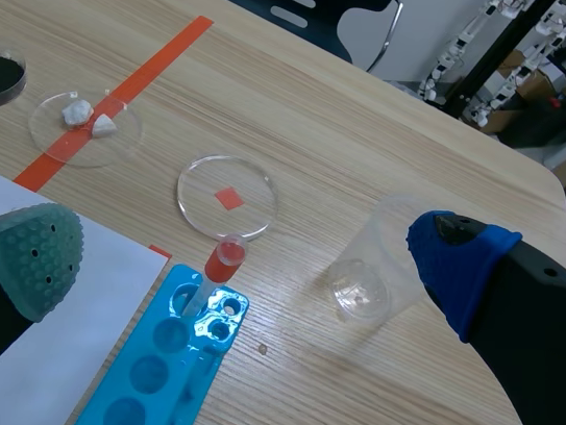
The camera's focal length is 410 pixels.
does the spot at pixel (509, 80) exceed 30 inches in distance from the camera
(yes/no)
Yes.
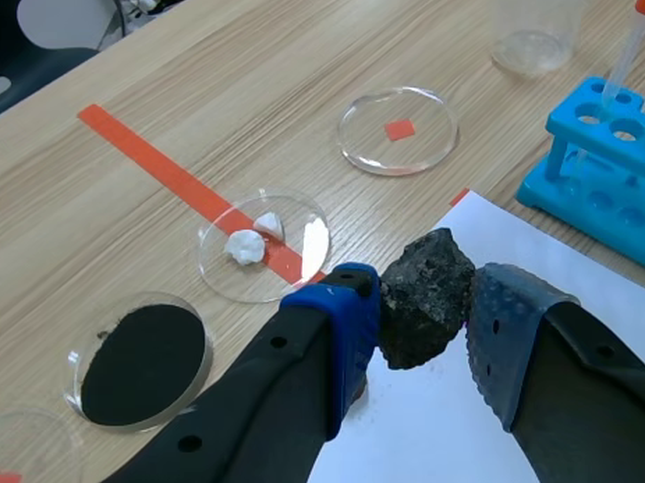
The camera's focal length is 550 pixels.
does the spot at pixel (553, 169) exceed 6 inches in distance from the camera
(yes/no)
Yes.
